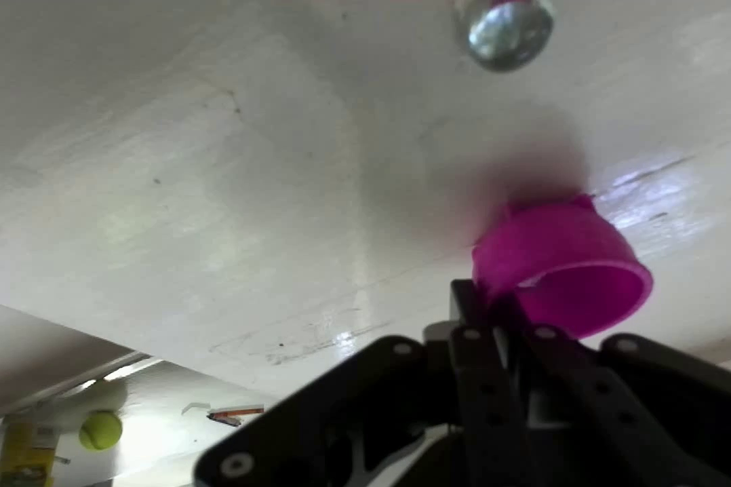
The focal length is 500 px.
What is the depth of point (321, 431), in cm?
9.2
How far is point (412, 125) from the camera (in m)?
0.131
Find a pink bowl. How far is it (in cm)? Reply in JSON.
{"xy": [554, 256], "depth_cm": 14.9}
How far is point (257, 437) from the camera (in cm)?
9.1
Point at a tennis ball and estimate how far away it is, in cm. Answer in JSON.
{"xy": [102, 426], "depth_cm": 79.4}
